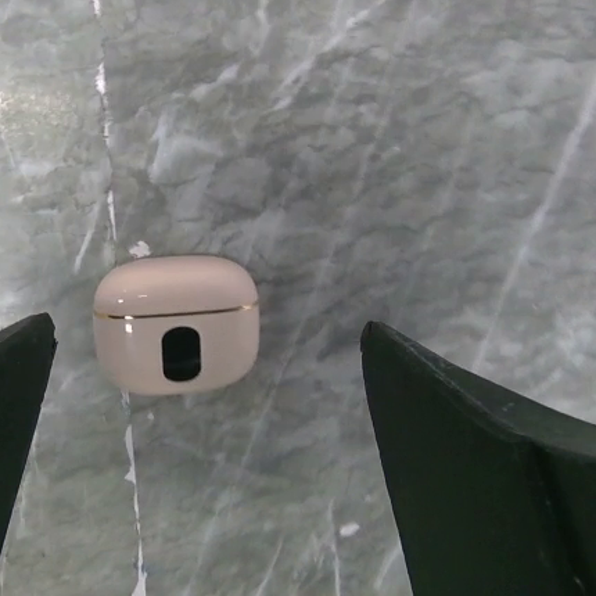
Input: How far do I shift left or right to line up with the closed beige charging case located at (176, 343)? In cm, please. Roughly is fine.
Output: Left by 1 cm
